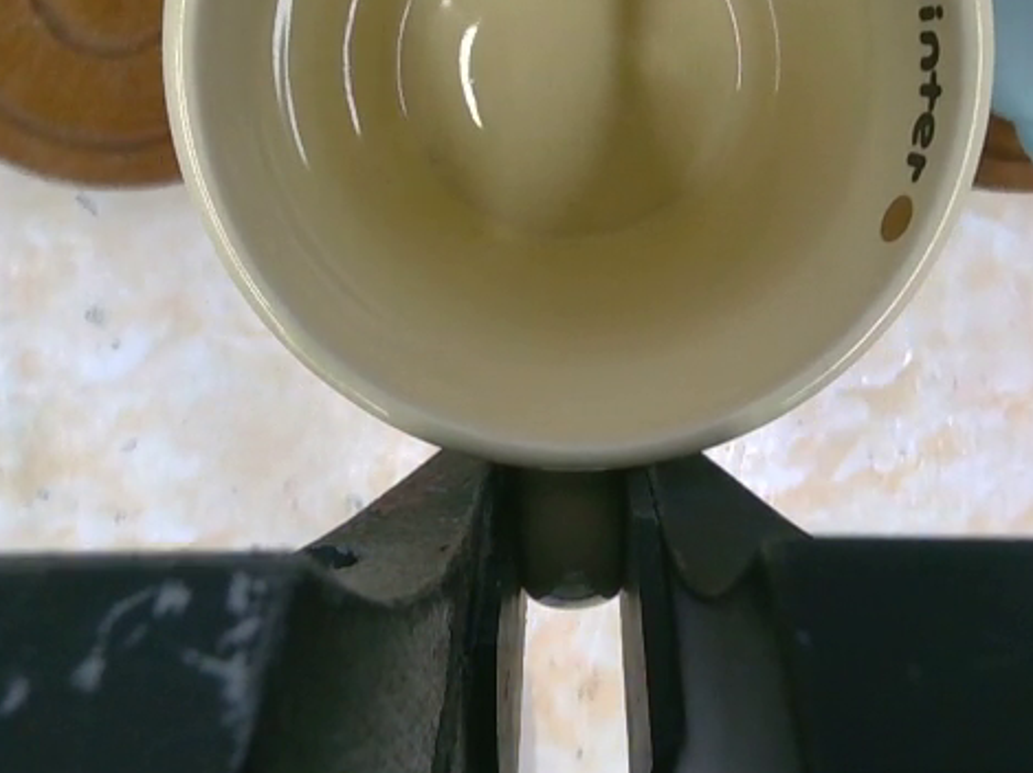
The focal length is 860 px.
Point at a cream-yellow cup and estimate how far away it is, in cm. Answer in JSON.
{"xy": [581, 47], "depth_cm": 13.1}
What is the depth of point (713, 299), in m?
0.11
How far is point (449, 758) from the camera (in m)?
0.06
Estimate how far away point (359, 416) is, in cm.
25.0
